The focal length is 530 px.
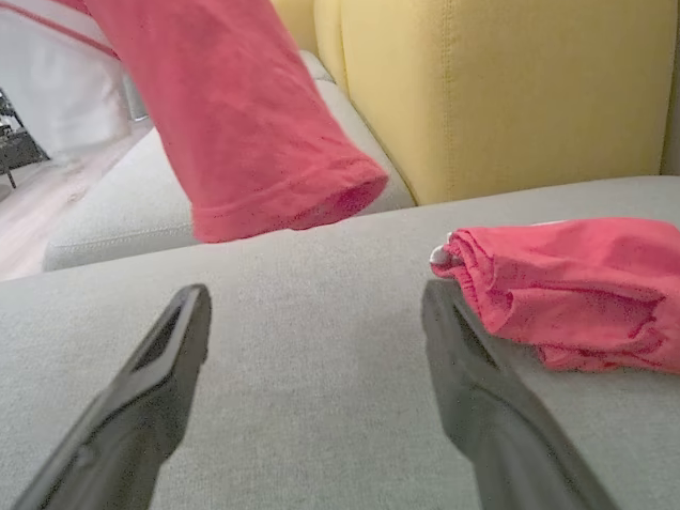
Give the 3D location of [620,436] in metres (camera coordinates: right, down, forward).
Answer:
(0.140, 0.091, 0.271)

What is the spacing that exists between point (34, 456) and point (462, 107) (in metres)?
0.582

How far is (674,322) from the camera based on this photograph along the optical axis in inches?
11.09

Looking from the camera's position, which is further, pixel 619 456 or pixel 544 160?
pixel 544 160

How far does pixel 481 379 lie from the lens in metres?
0.084

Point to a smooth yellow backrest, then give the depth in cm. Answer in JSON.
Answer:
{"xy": [500, 41], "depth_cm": 63.2}

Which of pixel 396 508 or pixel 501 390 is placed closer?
pixel 501 390

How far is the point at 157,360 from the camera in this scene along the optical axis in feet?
0.287

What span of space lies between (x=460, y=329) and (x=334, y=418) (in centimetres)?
21.8

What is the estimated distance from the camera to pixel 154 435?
3.17 inches

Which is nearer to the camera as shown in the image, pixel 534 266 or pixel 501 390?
pixel 501 390

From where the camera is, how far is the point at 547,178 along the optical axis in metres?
0.708

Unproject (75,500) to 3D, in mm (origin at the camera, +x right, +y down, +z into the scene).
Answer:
(-33, 31, 63)

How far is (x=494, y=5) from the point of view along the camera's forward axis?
61.6cm

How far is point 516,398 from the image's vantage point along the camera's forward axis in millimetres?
80

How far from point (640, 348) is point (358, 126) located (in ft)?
2.825

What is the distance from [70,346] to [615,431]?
0.365m

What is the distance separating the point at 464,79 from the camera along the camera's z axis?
0.654 m
